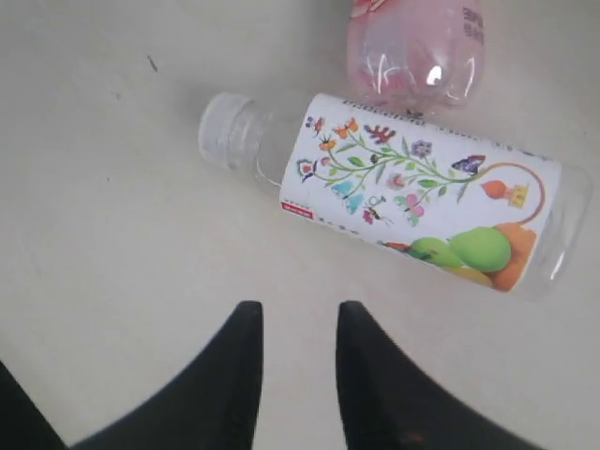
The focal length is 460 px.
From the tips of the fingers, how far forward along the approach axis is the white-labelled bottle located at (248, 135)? Roughly 5.3in.
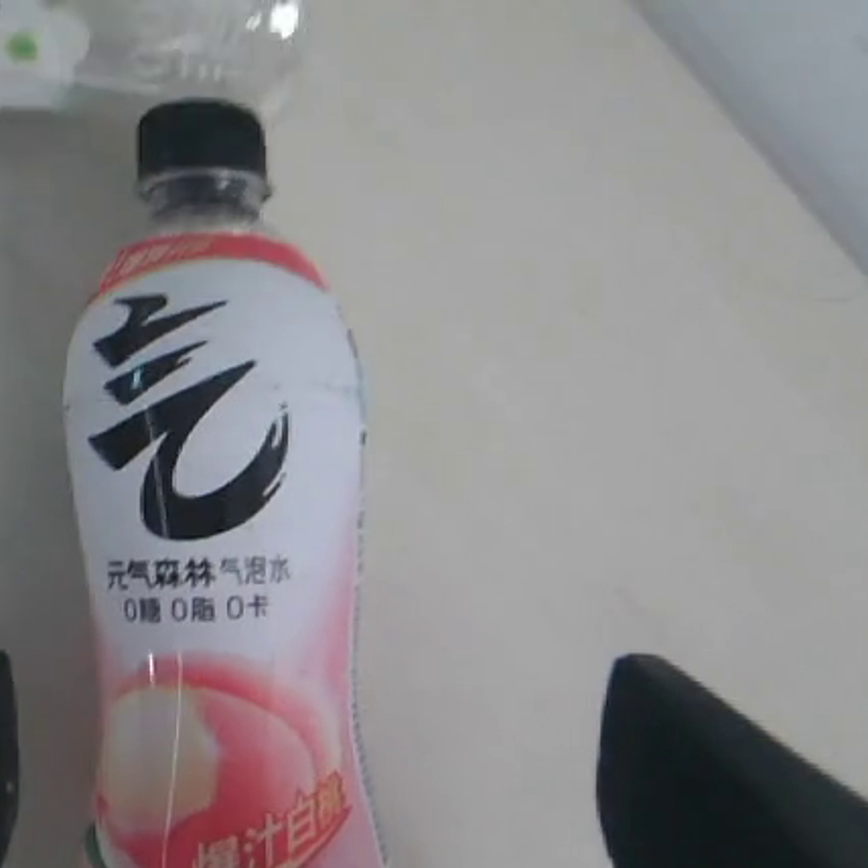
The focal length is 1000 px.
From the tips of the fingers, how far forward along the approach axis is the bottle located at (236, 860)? Roughly 1.8in.
